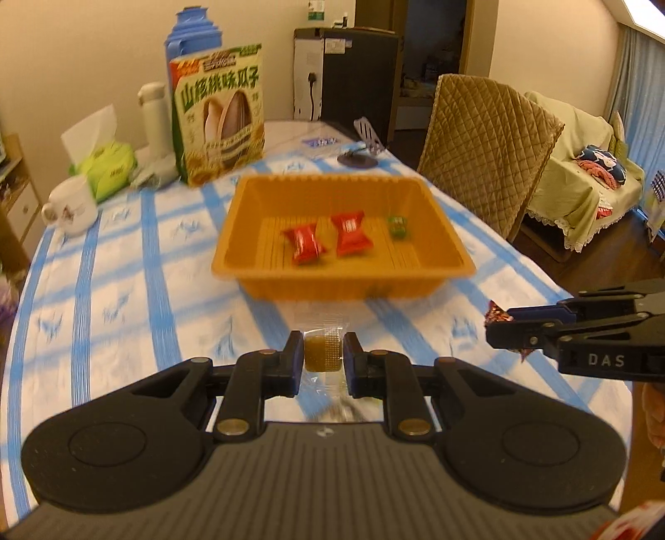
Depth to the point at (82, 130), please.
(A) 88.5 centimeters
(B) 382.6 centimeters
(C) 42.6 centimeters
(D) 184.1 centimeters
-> C
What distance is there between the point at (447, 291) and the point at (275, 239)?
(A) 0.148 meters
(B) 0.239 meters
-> B
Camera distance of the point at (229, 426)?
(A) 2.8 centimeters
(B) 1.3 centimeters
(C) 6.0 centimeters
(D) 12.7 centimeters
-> C
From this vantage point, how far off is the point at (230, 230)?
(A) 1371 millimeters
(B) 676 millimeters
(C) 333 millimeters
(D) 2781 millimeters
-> C
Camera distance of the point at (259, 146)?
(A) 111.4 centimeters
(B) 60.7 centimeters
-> B
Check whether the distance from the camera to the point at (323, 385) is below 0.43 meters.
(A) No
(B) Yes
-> B
